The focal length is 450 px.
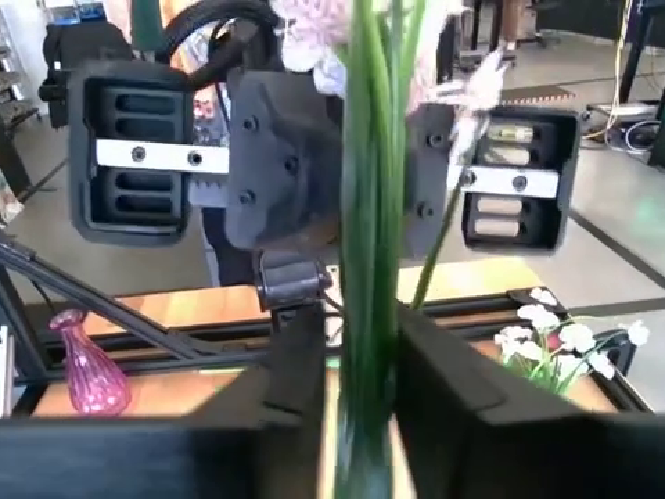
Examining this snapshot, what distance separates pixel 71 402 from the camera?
581 millimetres

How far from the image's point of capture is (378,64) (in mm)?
87

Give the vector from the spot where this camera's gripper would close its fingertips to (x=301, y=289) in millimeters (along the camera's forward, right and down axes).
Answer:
(433, -41, 29)

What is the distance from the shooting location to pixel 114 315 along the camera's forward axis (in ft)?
1.860

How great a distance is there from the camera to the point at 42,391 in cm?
59.6

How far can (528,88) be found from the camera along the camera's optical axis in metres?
4.454

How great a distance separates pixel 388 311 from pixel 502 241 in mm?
101

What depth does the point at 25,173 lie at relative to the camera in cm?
333.8

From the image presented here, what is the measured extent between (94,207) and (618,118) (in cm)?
423.3

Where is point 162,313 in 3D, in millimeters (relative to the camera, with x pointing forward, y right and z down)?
(720, -278, 105)

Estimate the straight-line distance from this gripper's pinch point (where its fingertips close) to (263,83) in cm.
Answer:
7.9

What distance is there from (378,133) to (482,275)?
2.353ft

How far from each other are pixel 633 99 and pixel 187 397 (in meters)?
4.334

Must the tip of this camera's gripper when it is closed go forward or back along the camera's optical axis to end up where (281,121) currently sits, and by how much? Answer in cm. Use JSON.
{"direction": "forward", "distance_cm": 3.0}

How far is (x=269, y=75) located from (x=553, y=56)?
6.128 meters

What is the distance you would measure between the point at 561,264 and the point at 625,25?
7.516 ft

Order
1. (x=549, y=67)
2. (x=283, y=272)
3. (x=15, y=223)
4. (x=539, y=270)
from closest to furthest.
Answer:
(x=283, y=272)
(x=539, y=270)
(x=15, y=223)
(x=549, y=67)

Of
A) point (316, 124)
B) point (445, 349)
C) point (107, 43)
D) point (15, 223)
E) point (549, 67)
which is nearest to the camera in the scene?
point (445, 349)

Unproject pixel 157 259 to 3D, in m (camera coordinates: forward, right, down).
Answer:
(2.470, -0.986, 0.058)

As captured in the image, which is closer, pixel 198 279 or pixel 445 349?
pixel 445 349

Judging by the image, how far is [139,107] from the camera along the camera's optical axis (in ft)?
0.499

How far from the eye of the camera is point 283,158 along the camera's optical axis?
142 mm

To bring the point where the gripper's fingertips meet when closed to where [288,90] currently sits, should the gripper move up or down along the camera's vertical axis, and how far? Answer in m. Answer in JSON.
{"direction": "up", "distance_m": 0.067}

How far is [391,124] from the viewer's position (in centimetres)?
8.9

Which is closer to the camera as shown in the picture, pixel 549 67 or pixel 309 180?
pixel 309 180

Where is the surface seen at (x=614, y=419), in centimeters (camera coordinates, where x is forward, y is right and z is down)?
(4.3, 2.6, 1.5)
